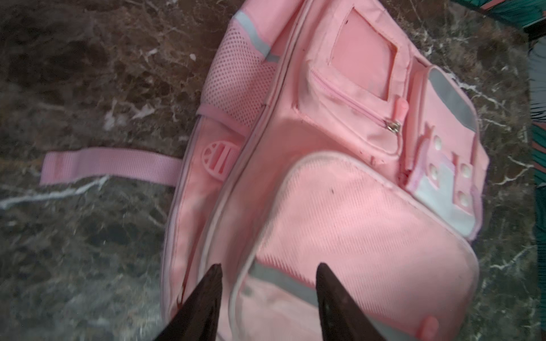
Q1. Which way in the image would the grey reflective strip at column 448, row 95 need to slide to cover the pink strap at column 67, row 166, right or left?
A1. left

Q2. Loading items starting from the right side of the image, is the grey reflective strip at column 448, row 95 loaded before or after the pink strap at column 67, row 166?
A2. before

